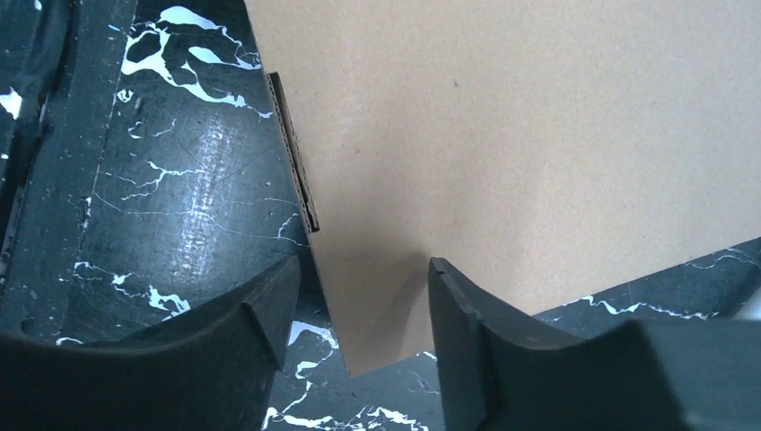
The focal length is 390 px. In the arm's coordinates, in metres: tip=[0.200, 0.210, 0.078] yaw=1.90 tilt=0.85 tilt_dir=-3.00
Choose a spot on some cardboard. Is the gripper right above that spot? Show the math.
Cardboard: at (529, 132)
Where the gripper would land: (359, 264)
Offset right in the image ≈ 0.070 m
Offset up in the image ≈ 0.052 m
Image right, in the arm's axes = (cos(yaw), sin(yaw)) = (cos(1.90), sin(1.90)) = (-0.323, 0.946)
Image up, in the arm's axes = (-sin(yaw), cos(yaw)) = (-0.946, -0.323)
Move = offset right × image right + offset up × image up = 0.070 × (-0.323, 0.946) + 0.052 × (-0.946, -0.323) = (-0.072, 0.049) m
Goal = tip + move = (0.200, 0.210) + (-0.072, 0.049) = (0.128, 0.259) m
Length of the move = √((-0.072)² + 0.049²) = 0.087 m
Lined up (within 0.02 m)? 0.087 ≥ 0.02, so no
